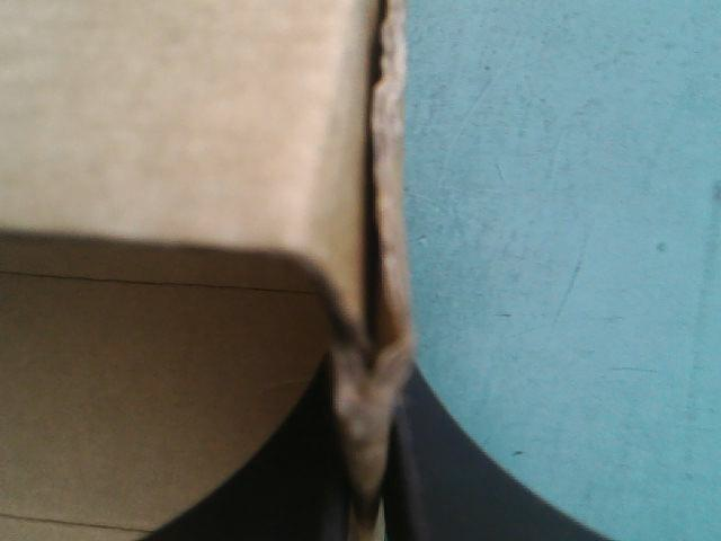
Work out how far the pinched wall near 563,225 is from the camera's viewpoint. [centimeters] 25.0 centimeters.
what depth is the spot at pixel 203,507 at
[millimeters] 65 millimeters.
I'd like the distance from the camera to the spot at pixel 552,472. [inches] 8.8 inches.
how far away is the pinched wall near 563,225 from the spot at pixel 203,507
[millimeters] 219 millimeters.
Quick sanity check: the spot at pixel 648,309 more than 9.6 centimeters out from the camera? Yes.
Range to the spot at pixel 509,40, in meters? 0.276 meters.
